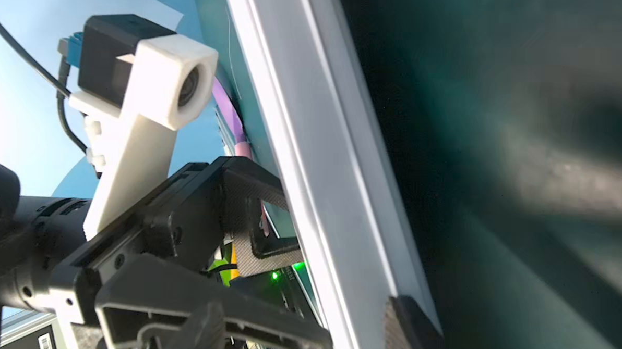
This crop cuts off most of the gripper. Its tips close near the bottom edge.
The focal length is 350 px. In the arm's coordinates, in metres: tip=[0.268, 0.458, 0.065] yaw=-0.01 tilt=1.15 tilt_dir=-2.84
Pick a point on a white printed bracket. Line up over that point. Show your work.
White printed bracket: pixel (151, 91)
Where the gripper would land: (333, 311)
Error right in the picture ≈ -0.092 m
Error up in the picture ≈ 0.019 m
Picture right, in the arm's axes = (cos(yaw), sin(yaw)) = (cos(-0.01), sin(-0.01)) = (1.000, -0.010)
Picture up, in the arm's axes = (-sin(yaw), cos(yaw)) = (0.010, 1.000)
Move = error right × picture right + error up × picture up = -0.092 × (1.000, -0.010) + 0.019 × (0.010, 1.000) = (-0.092, 0.020) m
New position = tip + move = (0.268, 0.458) + (-0.092, 0.020) = (0.176, 0.478) m
Length of the move = √((-0.092)² + 0.020²) = 0.094 m
Lined up already (within 0.02 m)? 0.094 ≥ 0.02, so no
